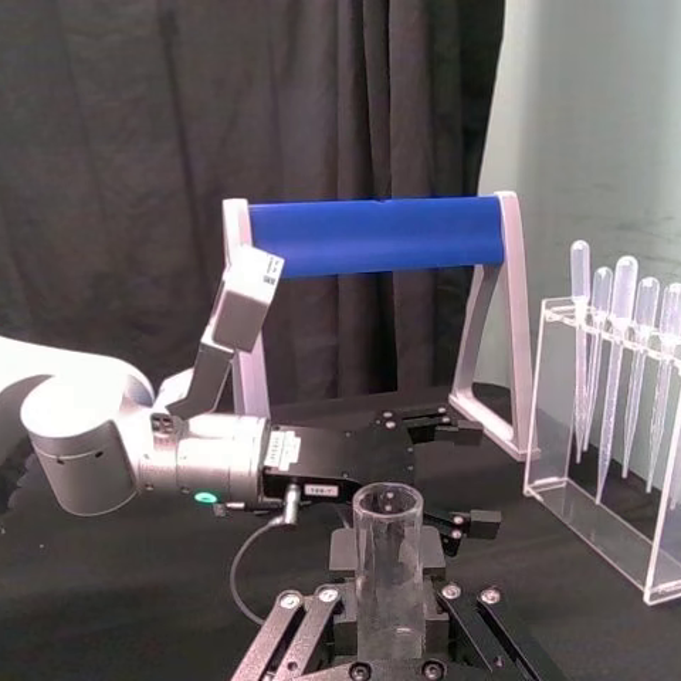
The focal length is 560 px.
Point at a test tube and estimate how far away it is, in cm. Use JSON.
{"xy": [389, 559], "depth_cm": 14.0}
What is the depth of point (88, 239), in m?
1.169
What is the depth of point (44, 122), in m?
1.095
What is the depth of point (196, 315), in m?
1.233
